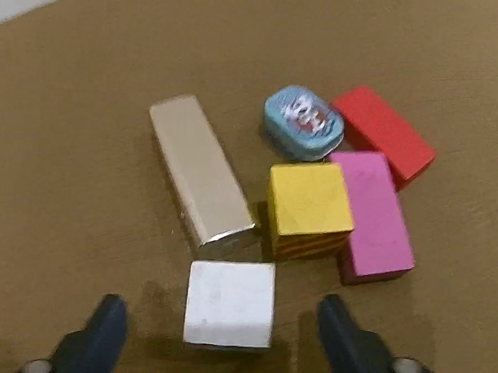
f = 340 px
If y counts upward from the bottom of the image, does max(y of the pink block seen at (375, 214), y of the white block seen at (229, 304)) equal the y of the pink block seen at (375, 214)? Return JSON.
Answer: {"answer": "yes"}
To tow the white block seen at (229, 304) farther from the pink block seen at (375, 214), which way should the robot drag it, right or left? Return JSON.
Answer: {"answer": "left"}
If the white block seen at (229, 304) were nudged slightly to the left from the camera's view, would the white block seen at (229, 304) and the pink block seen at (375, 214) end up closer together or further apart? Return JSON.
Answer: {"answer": "further apart"}
